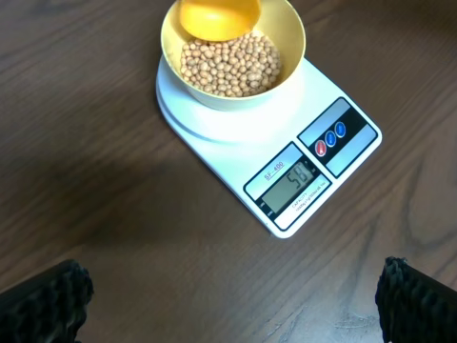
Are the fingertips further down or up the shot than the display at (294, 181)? down
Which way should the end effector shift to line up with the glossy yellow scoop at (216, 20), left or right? left
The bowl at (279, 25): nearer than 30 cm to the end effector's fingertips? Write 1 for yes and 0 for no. 1
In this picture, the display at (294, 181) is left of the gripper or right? right
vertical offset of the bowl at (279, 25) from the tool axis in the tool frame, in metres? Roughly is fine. 0.07 up
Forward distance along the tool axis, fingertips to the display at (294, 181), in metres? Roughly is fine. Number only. 0.18
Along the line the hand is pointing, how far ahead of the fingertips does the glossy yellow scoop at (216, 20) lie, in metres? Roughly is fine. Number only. 0.22
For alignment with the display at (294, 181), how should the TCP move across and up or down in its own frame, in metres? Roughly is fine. 0.05 right, 0.06 down
